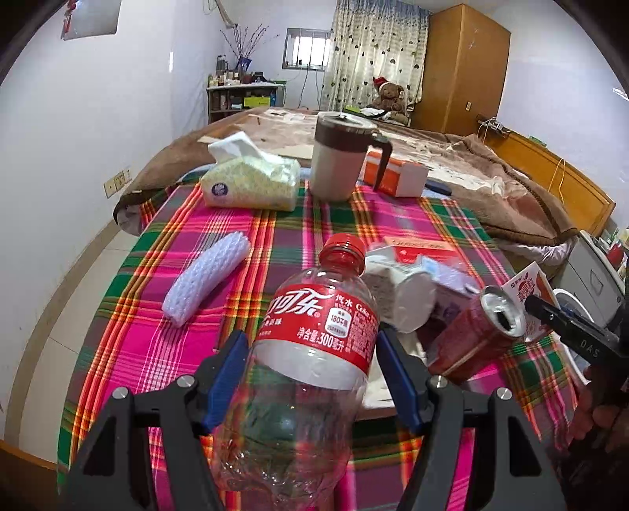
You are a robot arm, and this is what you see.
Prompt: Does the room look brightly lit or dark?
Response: Brightly lit

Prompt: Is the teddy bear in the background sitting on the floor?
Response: No, it isn't

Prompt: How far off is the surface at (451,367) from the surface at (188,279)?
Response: Looks like 22.4 cm.

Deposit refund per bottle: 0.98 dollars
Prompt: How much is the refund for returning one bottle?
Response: The refund for one bottle is 0.98 dollars.

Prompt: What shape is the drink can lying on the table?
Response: Cylindrical

